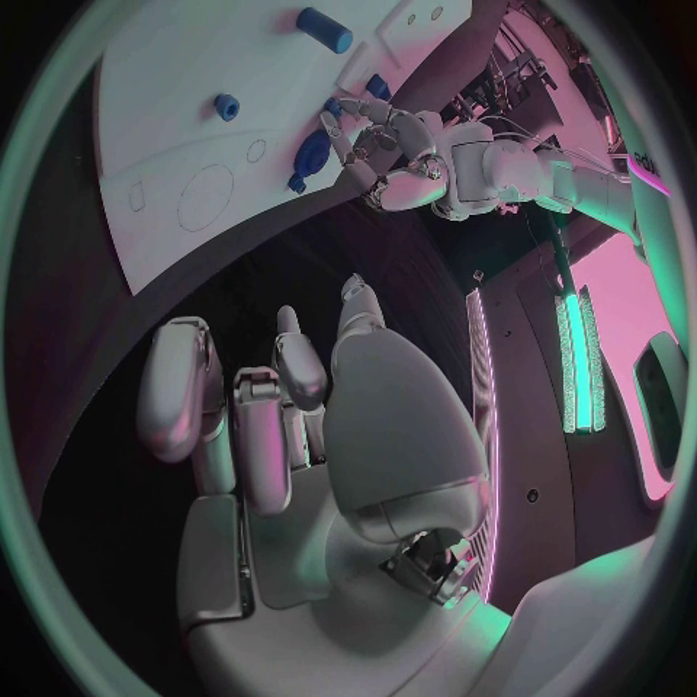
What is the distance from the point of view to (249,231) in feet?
0.93

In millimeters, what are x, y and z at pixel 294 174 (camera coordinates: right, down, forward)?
(-69, -195, 229)

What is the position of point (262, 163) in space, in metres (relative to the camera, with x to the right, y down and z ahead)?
(-0.089, -0.162, 0.167)

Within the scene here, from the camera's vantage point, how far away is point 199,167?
108 millimetres

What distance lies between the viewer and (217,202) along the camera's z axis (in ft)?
0.52

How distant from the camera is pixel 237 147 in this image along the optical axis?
12.5cm

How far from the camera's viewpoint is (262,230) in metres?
0.31

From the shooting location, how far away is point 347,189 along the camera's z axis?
1.656ft

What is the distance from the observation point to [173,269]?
0.18m

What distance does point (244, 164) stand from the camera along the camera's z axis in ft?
0.49

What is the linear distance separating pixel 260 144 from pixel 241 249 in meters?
0.17

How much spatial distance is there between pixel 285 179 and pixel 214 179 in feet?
0.39

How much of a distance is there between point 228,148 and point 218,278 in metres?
0.19

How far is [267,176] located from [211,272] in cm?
14.3

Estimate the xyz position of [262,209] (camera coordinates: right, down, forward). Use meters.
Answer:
(-0.114, -0.156, 0.237)

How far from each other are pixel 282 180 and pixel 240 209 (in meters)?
0.07

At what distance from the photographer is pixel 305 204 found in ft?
1.22
